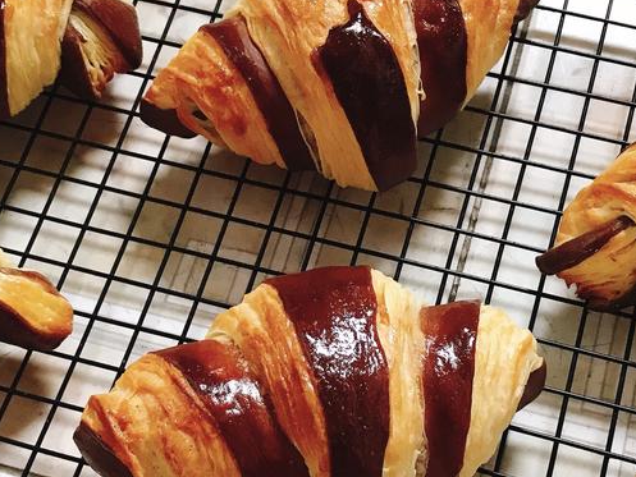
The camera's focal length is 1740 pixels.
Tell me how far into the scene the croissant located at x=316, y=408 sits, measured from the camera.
approx. 47.1 cm
